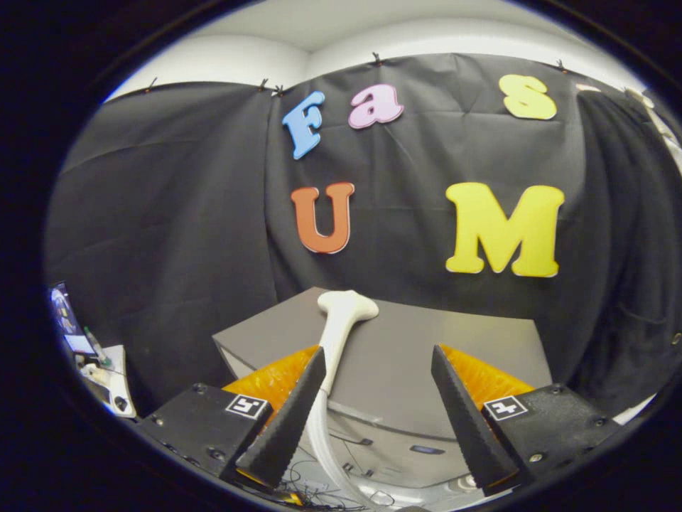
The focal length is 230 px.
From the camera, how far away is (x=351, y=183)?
759mm

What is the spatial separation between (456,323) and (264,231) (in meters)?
0.90

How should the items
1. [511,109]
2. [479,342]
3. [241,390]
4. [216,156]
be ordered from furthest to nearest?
[216,156] → [511,109] → [479,342] → [241,390]

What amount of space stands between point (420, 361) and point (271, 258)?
883mm

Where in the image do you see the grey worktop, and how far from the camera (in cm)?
(422, 348), 30.2 cm

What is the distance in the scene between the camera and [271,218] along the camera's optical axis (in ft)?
3.12

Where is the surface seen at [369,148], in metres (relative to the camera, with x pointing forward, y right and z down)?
(0.703, 0.082, -0.425)

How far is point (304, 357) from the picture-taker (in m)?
0.14

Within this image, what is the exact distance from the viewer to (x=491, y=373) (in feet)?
0.29

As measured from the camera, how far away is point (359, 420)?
7.25 inches

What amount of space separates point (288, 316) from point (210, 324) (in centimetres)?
63.8

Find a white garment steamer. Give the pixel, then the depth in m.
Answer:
(344,313), 0.359 m

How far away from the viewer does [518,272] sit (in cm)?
52.0

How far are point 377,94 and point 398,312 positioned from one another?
32.07 inches

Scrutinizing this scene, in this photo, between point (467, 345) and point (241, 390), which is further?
point (467, 345)

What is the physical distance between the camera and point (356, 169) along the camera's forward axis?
741mm

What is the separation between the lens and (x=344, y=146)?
0.75m

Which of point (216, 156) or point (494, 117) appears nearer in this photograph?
point (494, 117)

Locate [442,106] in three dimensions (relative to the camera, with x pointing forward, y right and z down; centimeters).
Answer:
(52.7, 29.0, -56.3)
